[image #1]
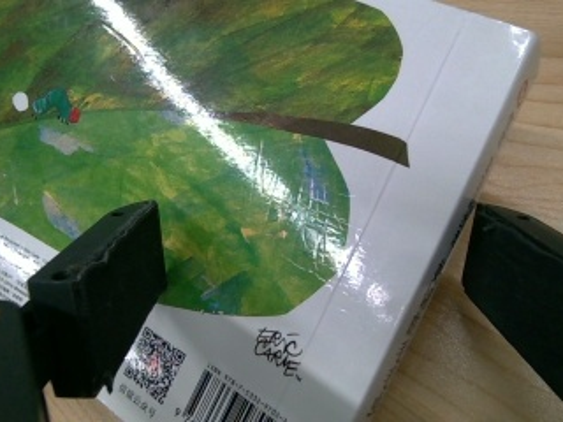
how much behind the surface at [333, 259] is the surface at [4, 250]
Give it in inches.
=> The gap is 1 inch.
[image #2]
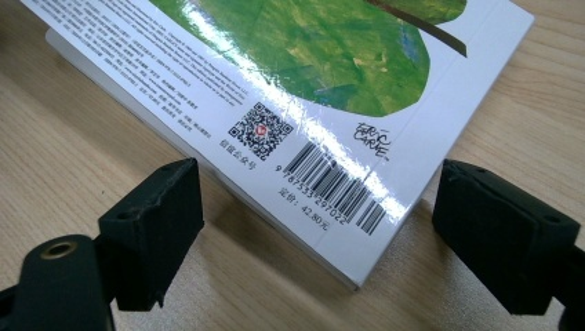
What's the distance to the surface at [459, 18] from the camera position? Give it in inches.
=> Close to 5 inches.
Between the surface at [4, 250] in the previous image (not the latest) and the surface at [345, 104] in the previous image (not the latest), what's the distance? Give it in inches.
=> That's roughly 4 inches.
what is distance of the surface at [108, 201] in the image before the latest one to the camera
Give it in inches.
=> Looks like 4 inches.
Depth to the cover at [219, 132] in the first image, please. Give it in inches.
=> Looks like 4 inches.
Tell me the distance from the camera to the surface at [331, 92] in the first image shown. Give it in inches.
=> Close to 4 inches.
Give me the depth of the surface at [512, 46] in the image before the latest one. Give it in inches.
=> Somewhere near 3 inches.
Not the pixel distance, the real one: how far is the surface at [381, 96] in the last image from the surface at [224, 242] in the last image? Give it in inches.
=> My estimate is 3 inches.
